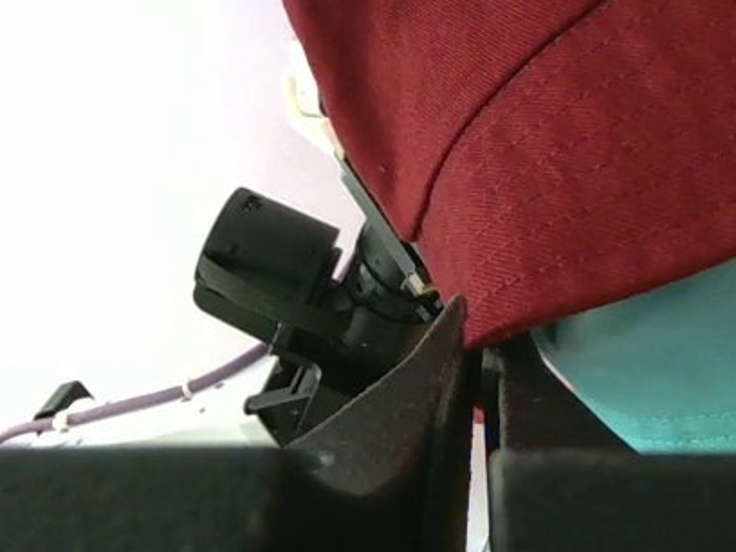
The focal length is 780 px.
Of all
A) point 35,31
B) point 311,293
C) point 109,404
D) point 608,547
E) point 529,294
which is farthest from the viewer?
point 35,31

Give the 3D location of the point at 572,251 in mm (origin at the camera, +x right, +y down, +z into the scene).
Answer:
(32, -4, 119)

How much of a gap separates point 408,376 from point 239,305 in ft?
1.12

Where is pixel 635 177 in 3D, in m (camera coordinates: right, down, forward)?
(0.043, -0.015, 0.118)

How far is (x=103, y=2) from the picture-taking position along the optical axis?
89.9 centimetres

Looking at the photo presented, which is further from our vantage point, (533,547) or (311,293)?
(311,293)

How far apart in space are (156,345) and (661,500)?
0.96 meters

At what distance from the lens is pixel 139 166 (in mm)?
926

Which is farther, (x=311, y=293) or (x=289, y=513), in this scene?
(x=311, y=293)

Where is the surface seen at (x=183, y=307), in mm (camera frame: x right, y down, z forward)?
(-203, 34, 946)

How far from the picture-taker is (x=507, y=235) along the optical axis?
0.12 meters

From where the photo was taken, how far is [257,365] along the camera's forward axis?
50.0 cm

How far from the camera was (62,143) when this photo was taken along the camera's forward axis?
36.47 inches

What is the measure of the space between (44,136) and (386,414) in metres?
0.92

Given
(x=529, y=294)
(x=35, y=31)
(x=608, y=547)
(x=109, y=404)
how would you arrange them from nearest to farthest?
(x=608, y=547) → (x=529, y=294) → (x=109, y=404) → (x=35, y=31)

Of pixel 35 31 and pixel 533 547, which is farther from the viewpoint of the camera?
pixel 35 31

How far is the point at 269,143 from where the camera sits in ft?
2.99

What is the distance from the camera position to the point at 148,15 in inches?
35.39

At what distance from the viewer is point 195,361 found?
95.4 cm

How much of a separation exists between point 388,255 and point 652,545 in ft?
1.17

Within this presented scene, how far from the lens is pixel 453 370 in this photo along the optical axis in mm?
105

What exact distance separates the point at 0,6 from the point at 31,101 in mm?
106

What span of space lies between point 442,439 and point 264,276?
335mm
